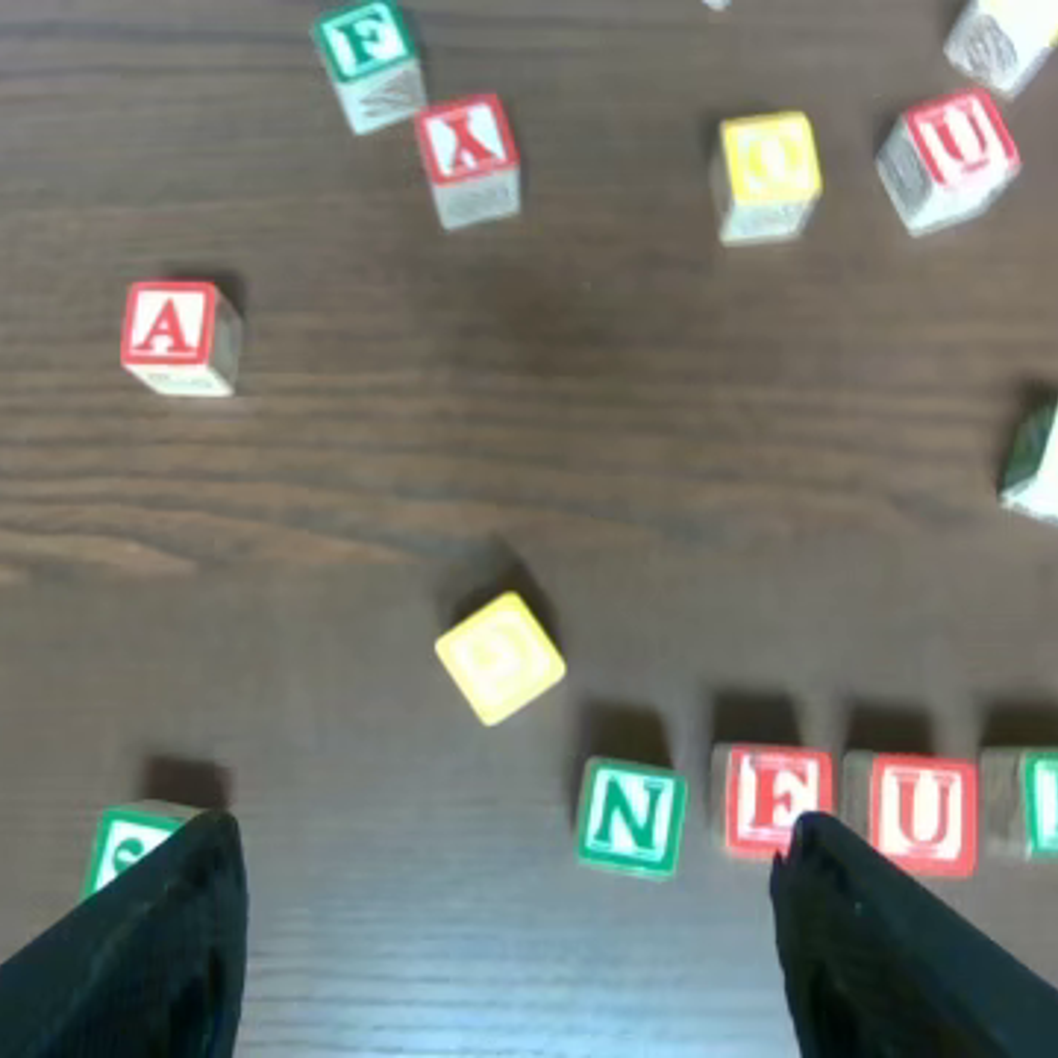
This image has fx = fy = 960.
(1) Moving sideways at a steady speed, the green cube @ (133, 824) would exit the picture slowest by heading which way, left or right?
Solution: Right
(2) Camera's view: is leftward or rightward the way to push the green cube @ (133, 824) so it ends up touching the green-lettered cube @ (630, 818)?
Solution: Rightward
